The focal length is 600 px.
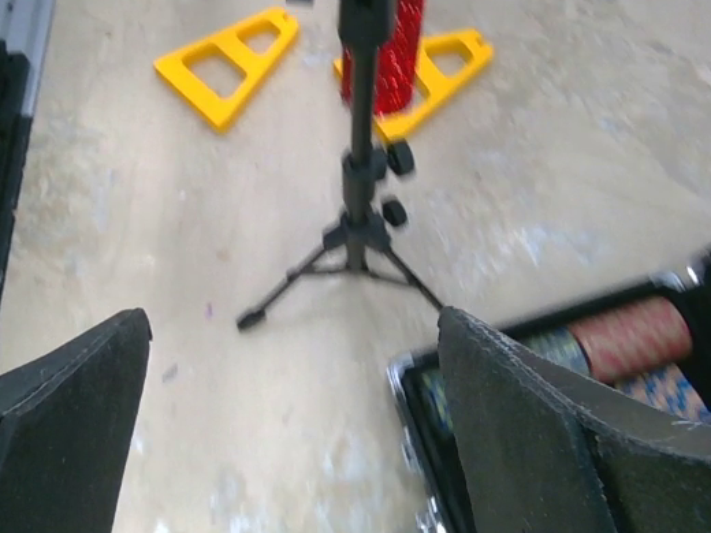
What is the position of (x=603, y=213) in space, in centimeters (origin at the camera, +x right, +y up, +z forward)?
(18.9, 4.1, 47.5)

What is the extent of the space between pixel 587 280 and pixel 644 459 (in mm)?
409

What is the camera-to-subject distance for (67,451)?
0.10m

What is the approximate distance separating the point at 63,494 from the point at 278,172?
401 mm

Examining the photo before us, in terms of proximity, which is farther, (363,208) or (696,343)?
(696,343)

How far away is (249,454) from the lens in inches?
15.93

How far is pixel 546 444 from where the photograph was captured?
0.300ft

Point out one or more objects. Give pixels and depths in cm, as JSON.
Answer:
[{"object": "tripod stand", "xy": [361, 186], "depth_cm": 31.0}]

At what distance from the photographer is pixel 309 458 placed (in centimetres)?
40.4

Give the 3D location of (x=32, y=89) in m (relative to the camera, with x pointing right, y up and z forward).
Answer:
(-0.298, 0.163, 0.514)

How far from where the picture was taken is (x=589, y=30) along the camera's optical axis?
541 mm

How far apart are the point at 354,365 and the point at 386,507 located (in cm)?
9.5

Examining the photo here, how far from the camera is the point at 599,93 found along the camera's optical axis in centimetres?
51.6

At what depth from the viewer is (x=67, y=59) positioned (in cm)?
53.0

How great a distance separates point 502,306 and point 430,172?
12.2 cm

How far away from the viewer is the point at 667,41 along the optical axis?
0.54 metres

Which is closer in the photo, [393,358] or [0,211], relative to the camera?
[393,358]

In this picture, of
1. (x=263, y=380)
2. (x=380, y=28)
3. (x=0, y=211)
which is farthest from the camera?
(x=0, y=211)
